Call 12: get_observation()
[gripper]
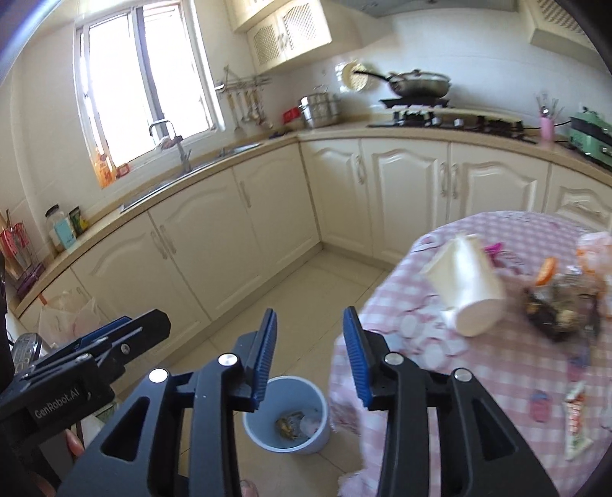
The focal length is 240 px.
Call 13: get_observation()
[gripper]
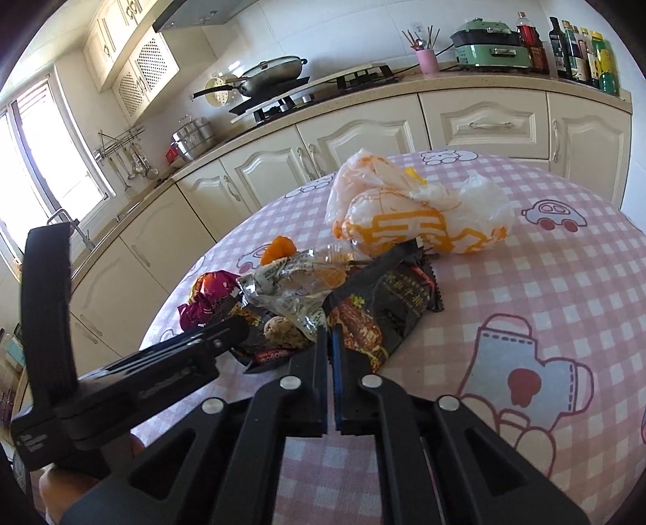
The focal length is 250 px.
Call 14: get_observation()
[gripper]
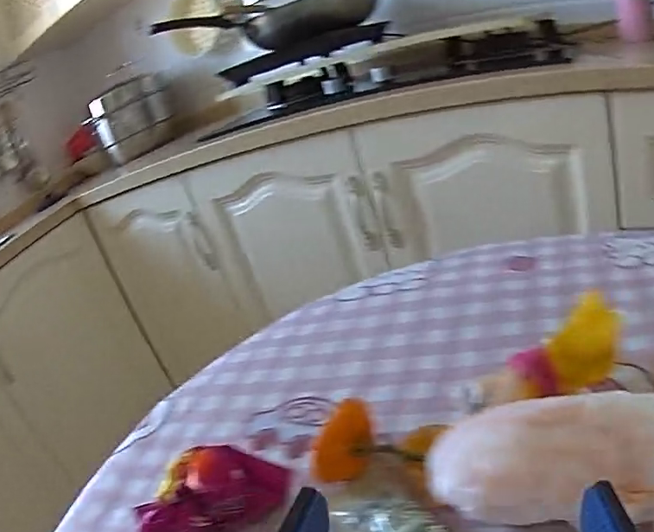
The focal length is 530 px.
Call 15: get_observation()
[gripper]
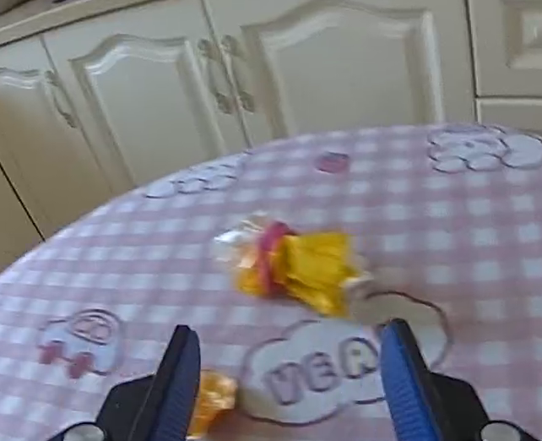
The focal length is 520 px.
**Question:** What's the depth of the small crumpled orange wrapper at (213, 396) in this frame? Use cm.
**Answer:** 21.7 cm

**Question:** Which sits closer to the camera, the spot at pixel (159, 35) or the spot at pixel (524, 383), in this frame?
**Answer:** the spot at pixel (524, 383)

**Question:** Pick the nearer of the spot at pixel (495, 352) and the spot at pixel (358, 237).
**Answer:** the spot at pixel (495, 352)

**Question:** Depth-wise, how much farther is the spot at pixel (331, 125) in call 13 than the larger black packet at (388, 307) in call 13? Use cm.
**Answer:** 54.7 cm

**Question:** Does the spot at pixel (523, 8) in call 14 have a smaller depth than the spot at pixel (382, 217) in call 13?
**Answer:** no

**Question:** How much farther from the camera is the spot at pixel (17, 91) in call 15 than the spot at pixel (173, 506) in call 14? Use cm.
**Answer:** 85.5 cm

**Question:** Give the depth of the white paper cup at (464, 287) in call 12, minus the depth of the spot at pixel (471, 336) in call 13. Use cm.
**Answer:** 4.1 cm

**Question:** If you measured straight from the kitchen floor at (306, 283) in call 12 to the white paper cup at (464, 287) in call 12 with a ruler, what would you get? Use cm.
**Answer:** 122.7 cm

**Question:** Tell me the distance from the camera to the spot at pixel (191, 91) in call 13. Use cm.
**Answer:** 118.2 cm

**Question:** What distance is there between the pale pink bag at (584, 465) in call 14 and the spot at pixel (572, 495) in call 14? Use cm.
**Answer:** 1.1 cm

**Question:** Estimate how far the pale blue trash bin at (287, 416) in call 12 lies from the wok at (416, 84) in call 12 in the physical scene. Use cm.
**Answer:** 144.6 cm

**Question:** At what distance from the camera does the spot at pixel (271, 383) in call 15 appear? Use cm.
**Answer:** 22.3 cm

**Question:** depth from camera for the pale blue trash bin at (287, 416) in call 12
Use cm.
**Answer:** 68.9 cm

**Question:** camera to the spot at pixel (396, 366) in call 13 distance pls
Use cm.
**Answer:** 12.9 cm

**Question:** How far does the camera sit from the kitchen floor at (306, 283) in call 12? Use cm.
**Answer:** 137.4 cm

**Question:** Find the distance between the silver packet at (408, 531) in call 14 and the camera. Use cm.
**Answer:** 19.1 cm

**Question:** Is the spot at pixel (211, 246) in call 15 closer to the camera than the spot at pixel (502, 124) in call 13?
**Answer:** yes

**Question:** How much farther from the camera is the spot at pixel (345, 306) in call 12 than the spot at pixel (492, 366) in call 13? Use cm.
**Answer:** 106.1 cm

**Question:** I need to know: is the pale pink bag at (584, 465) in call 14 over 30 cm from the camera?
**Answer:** no

